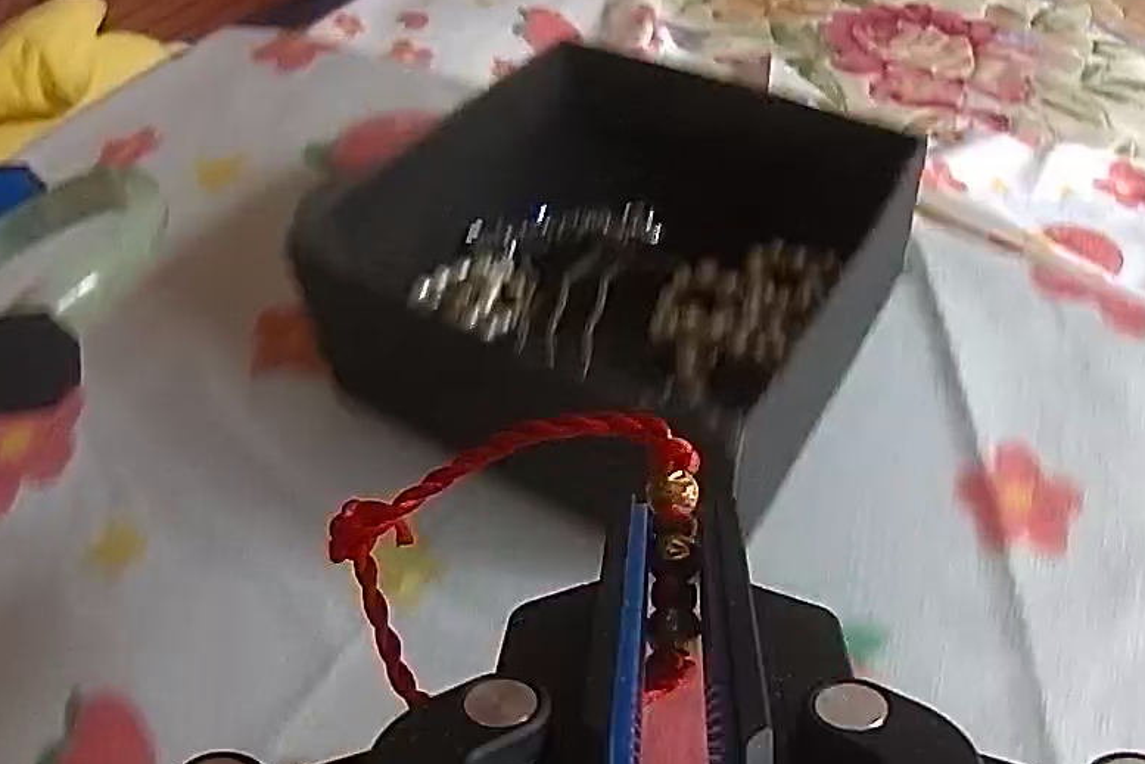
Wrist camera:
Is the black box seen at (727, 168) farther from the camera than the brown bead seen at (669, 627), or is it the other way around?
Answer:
The black box lies farther out.
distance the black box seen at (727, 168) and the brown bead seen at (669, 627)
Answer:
Looks like 193 mm.
